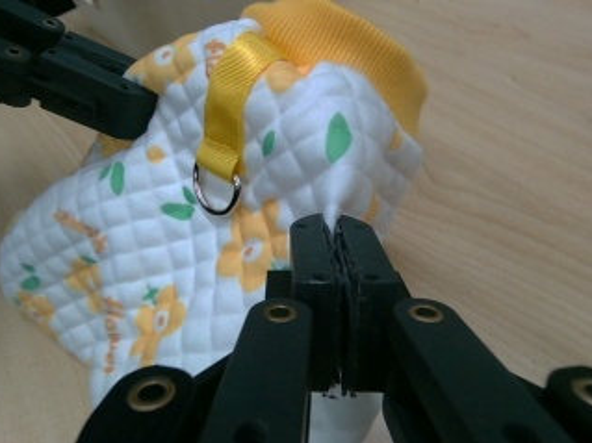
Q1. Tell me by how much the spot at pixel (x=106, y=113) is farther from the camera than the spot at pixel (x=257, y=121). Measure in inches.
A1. 1.6 inches

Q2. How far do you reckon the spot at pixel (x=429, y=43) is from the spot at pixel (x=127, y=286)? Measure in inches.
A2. 10.8 inches

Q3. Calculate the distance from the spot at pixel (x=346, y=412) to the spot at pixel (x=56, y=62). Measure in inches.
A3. 5.3 inches

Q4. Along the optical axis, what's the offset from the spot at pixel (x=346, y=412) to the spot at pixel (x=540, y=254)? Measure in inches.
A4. 3.7 inches

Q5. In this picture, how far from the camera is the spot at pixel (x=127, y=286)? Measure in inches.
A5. 6.2 inches

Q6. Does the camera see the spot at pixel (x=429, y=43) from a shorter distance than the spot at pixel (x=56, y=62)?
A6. No

